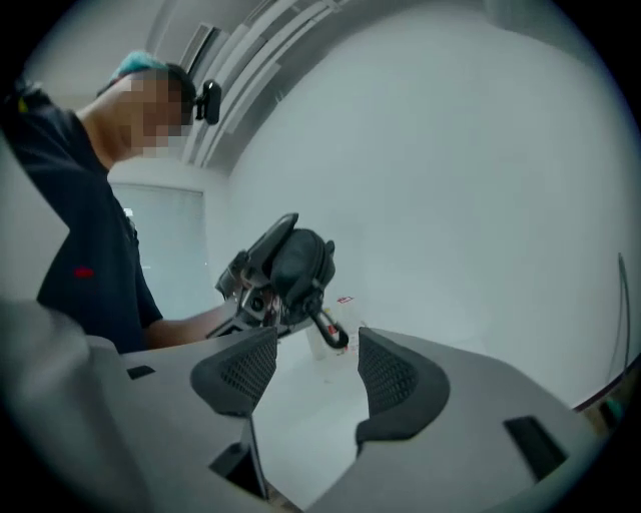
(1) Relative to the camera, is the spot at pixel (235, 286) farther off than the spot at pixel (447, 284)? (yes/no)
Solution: no
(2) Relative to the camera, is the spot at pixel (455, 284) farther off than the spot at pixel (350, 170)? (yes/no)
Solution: no
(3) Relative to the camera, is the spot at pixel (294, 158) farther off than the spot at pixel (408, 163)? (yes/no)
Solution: yes
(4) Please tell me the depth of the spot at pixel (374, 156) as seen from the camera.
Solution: 58.1 cm
